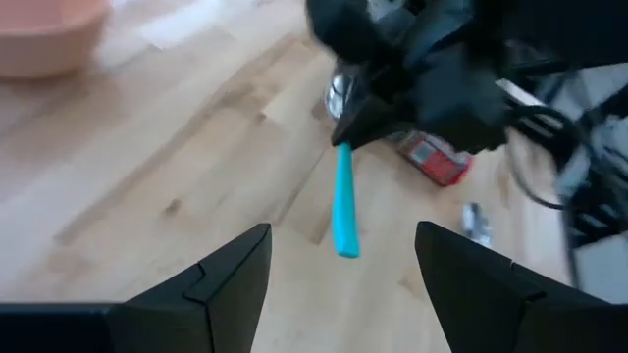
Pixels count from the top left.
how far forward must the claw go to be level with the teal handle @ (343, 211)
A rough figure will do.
13 centimeters
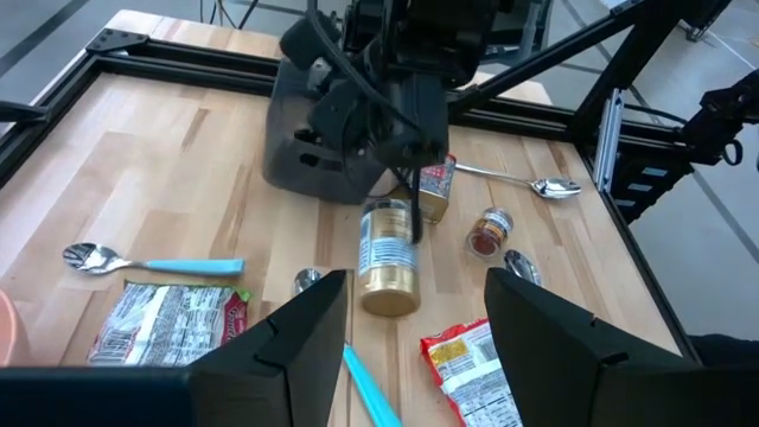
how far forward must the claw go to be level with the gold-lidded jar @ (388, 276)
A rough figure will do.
21 centimeters
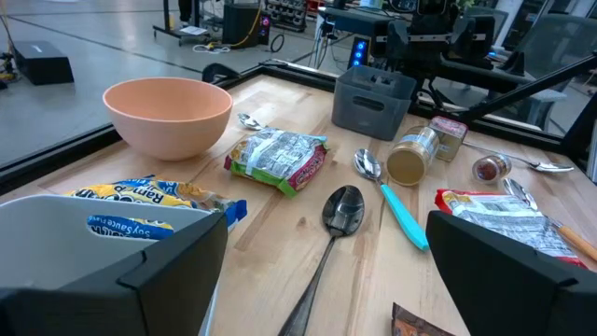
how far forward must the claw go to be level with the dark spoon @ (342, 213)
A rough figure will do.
20 centimeters
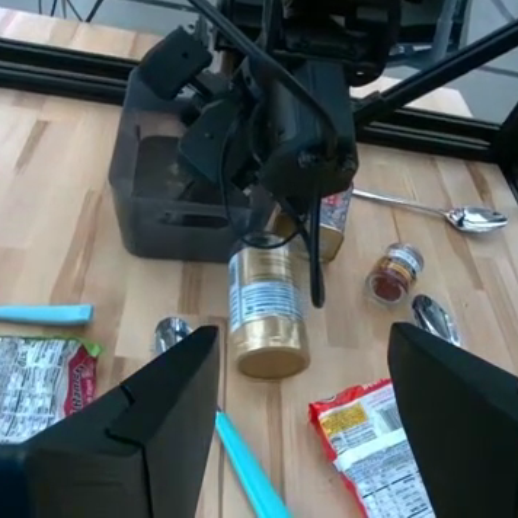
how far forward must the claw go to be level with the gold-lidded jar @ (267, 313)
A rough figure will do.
22 centimeters
